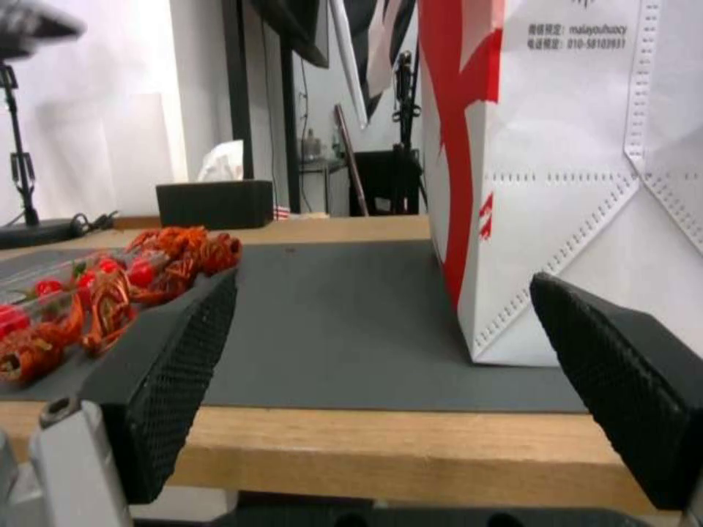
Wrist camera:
Q: Determine whether the spot at pixel x=285, y=68 is positioned farther from the camera than the spot at pixel x=564, y=146.
Options: No | Yes
A: Yes
Q: In this image, is the spot at pixel x=529, y=179 over 500 mm away from the camera?
Options: Yes | No
A: No
Q: Could you estimate how far the spot at pixel x=277, y=293 is from the camera?
Options: 94 mm | 197 mm | 412 mm
A: 412 mm
Q: Tell me the distance from the viewpoint to the spot at pixel x=232, y=118.
Options: 964 mm | 2006 mm
A: 964 mm
